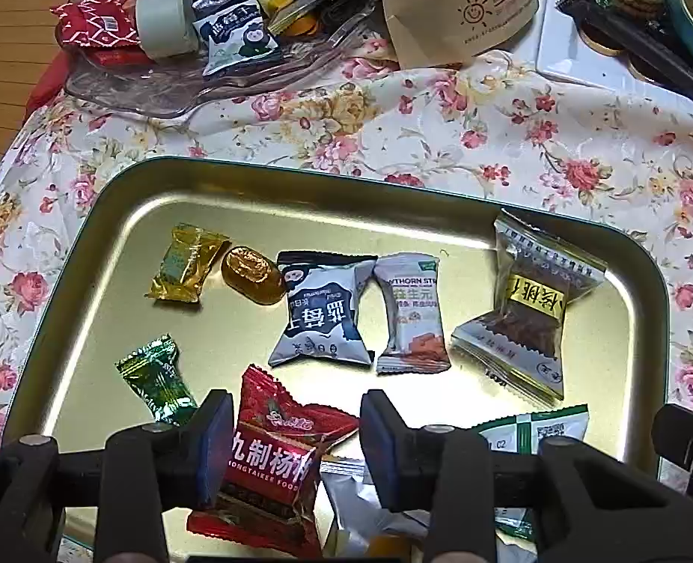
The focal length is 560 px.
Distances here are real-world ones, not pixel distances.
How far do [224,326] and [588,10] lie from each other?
0.324 metres

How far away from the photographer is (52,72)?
14.91 inches

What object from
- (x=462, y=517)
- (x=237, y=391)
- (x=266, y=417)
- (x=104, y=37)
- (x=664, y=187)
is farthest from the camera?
(x=104, y=37)

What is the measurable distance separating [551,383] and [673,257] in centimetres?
11.9

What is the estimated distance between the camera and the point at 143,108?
1.030ft

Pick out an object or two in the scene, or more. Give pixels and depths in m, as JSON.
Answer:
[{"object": "red snack packet", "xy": [269, 472], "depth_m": 0.227}, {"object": "gold tin tray", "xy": [643, 263], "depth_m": 0.258}]

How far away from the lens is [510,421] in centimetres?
24.2

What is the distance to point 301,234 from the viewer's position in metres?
0.306

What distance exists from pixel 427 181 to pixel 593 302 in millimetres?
117

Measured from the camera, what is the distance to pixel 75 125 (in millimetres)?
333

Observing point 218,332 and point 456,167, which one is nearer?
point 218,332

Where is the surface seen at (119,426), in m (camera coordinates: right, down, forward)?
(-0.118, 0.077, 0.268)

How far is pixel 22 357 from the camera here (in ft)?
0.946

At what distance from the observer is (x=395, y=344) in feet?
0.879

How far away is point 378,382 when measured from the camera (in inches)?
10.78

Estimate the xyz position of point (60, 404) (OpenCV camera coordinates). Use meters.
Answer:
(-0.154, 0.068, 0.271)

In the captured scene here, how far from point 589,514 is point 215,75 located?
1.102 ft

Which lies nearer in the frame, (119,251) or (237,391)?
(237,391)
